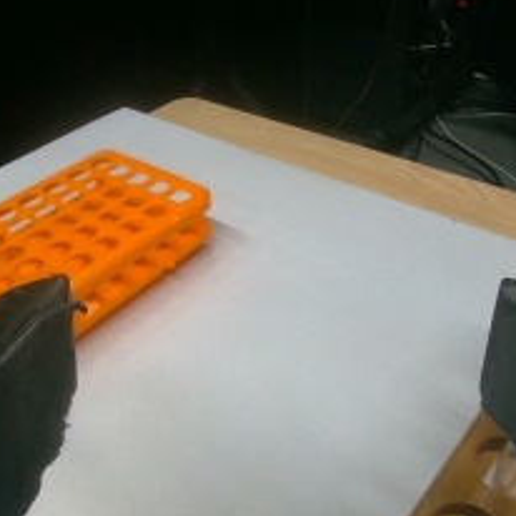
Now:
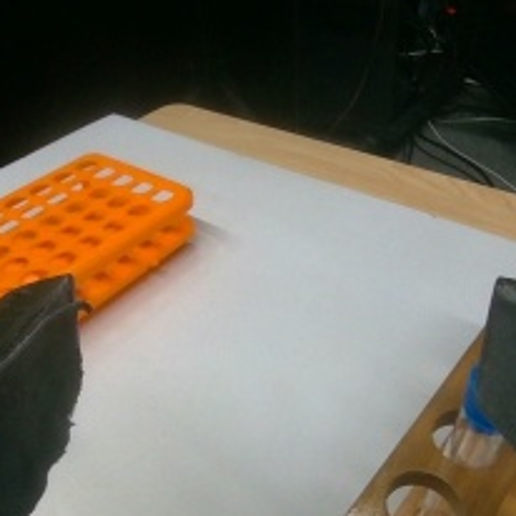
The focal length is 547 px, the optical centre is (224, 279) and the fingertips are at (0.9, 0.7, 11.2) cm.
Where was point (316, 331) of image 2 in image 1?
[337, 340]
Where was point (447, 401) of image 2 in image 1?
[488, 428]
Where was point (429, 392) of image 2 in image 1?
[460, 409]
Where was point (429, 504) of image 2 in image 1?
out of view
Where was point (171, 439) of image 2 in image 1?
[189, 448]
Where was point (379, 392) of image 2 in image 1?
[403, 404]
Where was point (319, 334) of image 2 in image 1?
[340, 342]
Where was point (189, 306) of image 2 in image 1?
[206, 311]
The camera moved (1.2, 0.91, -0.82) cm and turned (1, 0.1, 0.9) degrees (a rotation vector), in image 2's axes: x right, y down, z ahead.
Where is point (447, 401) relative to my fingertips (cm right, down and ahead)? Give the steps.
Same point in image 1: (488, 428)
Lens distortion: small
With the camera's turn undone = (488, 428) rotated by (-1, -0.1, -0.9) degrees = (490, 434)
Parallax in x = 490 − 447 = 43 px
Pixels from centre = 490 − 224 = 266 px
Depth = (focal length × move right − pixels from centre × move ahead) ÷ parallax = (547 × 1.2 − 266 × (-0.82)) ÷ 43 = (656.4 − (-218.12)) ÷ 43 = 874.52 ÷ 43 = 20.3 cm
Right of the camera = (x − centre x) × depth ÷ focal length = (447 − 224) × 20.3 ÷ 547 = 8.3 cm
Down from the camera = (y − centre y) × depth ÷ focal length = (401 − 279) × 20.3 ÷ 547 = 4.5 cm
From the fingertips = (right, down, depth) − fingertips = (8.3, 4.5, 20.3) − (0.9, 0.7, 11.2) = (7.4, 3.8, 9.1) cm
Is that point where the fingertips would close? no
